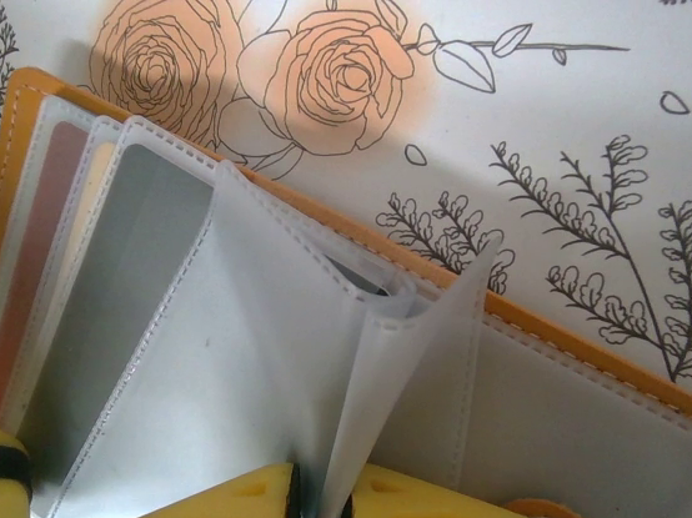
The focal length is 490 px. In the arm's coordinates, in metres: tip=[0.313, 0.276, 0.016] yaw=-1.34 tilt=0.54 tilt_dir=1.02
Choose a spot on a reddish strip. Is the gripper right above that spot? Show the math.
Reddish strip: pixel (30, 287)
Where the gripper would land: (320, 484)
Offset right in the picture: about -0.065 m
Offset up in the picture: about 0.038 m
Picture right, in the arm's axes = (cos(yaw), sin(yaw)) = (cos(-1.34), sin(-1.34)) = (0.229, -0.973)
Picture up, in the arm's axes = (-sin(yaw), cos(yaw)) = (0.973, 0.229)
Move = offset right * picture right + offset up * picture up = -0.065 * (0.229, -0.973) + 0.038 * (0.973, 0.229) = (0.022, 0.072) m
New position = tip + move = (0.313, 0.276) + (0.022, 0.072) = (0.335, 0.348) m
Distance to move = sqrt(0.022^2 + 0.072^2) = 0.075 m
Lined up (within 0.02 m)? 0.075 >= 0.02, so no
